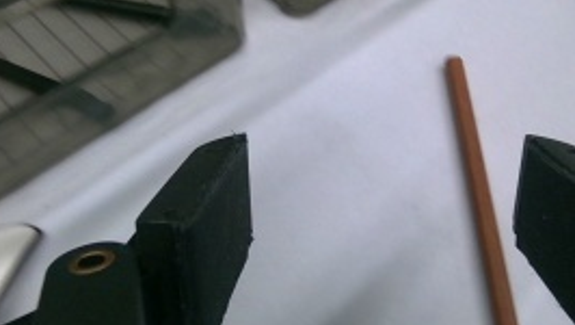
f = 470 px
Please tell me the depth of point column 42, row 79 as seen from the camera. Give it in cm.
About 18.8cm
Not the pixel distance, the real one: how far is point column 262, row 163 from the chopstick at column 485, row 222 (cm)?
About 8.3cm
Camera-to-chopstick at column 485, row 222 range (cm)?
About 15.9cm
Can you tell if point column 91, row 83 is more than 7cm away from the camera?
Yes
